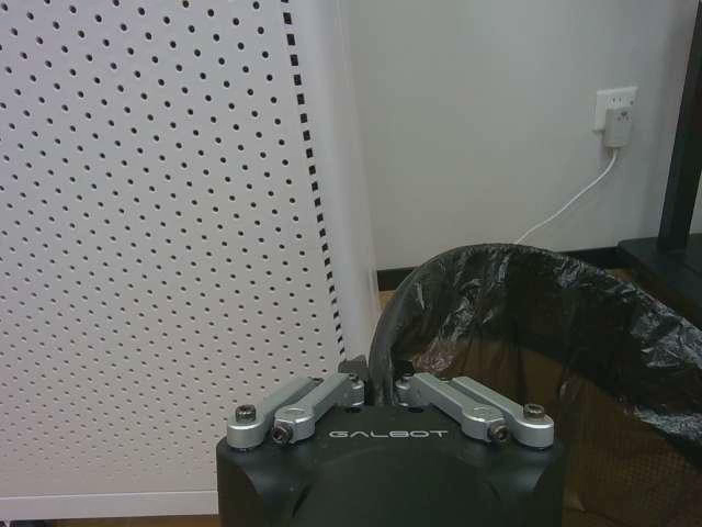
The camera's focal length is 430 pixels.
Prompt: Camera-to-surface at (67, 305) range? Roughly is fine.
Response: 413 millimeters.

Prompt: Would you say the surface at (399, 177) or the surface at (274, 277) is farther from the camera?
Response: The surface at (399, 177).

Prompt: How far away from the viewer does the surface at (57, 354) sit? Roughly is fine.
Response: 438 millimeters.

